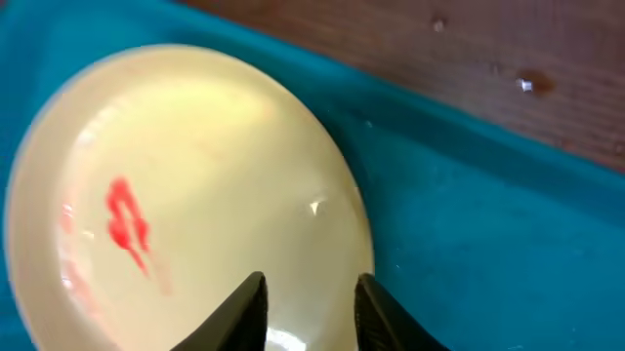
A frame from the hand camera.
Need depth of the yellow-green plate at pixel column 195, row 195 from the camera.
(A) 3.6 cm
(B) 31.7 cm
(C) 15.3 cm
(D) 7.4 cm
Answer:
C
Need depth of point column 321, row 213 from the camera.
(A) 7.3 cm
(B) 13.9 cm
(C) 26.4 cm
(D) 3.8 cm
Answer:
B
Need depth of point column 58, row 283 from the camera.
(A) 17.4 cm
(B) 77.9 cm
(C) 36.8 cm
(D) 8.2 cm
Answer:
A
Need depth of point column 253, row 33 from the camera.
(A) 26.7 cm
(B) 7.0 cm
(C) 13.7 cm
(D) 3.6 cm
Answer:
C
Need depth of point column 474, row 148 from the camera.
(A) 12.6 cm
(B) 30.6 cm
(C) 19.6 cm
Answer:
A
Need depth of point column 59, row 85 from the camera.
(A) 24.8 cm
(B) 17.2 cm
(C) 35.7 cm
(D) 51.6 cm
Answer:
B
